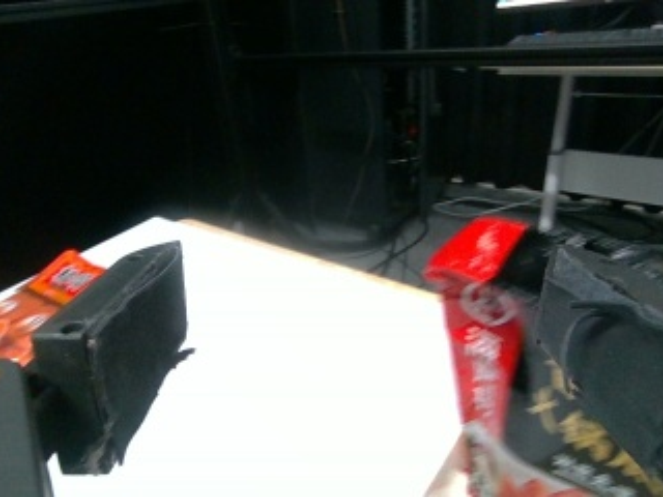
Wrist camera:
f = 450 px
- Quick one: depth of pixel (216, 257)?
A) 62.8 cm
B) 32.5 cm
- A
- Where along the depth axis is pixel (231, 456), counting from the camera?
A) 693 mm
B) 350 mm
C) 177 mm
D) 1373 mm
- B
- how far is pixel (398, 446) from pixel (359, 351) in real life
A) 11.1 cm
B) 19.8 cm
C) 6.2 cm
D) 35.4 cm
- A
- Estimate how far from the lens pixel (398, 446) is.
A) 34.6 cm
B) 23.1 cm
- A
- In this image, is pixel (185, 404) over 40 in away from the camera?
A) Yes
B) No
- B
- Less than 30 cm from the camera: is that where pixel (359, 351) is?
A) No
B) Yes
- A
